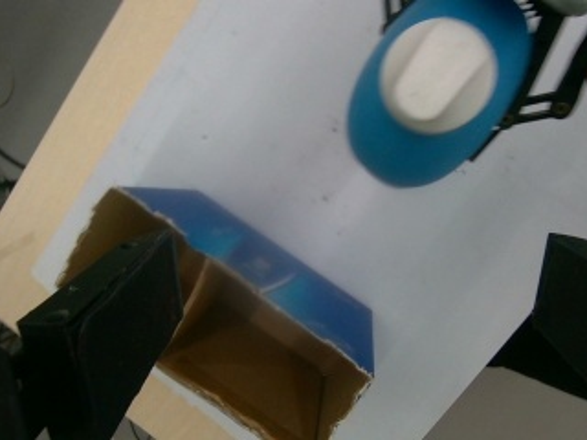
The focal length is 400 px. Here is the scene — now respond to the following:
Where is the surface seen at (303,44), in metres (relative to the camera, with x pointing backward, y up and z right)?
(-0.441, 0.195, 0.012)

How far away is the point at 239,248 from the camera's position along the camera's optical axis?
1.187 ft

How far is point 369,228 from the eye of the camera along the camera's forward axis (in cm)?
44.4

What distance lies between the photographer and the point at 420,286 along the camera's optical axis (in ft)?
1.444

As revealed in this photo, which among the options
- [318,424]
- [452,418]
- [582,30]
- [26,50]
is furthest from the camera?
[26,50]

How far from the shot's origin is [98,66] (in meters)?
0.494

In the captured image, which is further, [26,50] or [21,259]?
[26,50]

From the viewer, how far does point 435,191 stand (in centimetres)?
42.9

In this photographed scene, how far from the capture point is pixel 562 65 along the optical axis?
0.399m

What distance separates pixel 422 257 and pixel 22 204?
50.4 cm

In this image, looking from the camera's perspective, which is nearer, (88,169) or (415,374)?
(415,374)

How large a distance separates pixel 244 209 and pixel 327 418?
0.778ft

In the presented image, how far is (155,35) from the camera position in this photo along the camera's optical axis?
474 millimetres

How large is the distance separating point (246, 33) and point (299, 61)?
2.72 inches

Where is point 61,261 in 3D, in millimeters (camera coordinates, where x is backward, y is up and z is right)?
(-514, -52, -292)

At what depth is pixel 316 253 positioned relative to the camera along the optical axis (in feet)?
1.496

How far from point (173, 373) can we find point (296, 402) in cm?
12.7

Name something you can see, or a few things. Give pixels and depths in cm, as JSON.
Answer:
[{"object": "box", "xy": [239, 312], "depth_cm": 47.4}]
